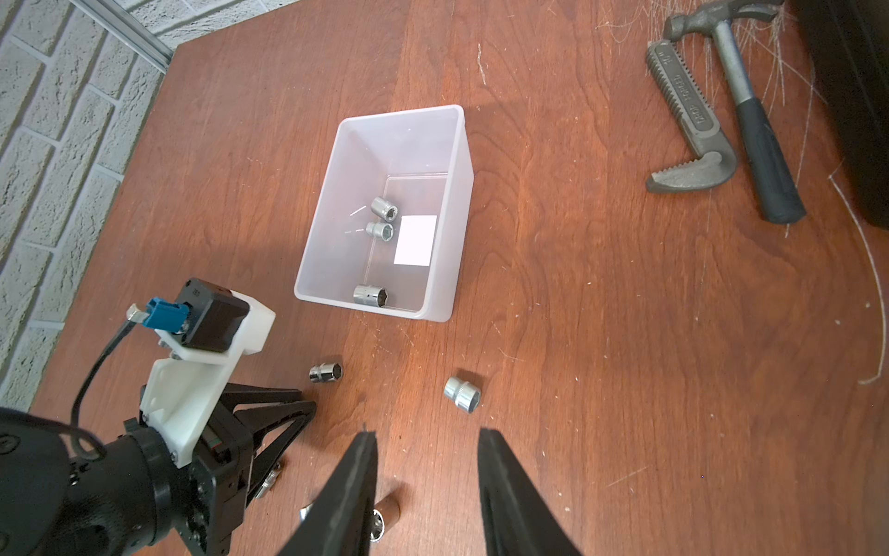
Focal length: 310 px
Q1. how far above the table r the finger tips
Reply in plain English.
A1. The tips are 14.7 cm up.

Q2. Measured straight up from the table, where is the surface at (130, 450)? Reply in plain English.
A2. It's 12.4 cm up.

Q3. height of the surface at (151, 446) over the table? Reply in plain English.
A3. It's 11.9 cm up.

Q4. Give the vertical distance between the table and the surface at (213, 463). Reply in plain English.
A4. It's 10.1 cm up.

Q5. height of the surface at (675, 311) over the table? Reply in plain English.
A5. Its height is 0.0 cm.

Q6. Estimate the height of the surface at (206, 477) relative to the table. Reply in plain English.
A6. Its height is 10.3 cm.

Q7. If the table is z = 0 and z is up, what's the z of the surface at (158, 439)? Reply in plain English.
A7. It's 11.6 cm up.

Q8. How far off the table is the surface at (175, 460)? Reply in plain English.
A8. Its height is 11.1 cm.

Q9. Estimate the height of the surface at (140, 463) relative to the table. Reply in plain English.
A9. It's 12.2 cm up.

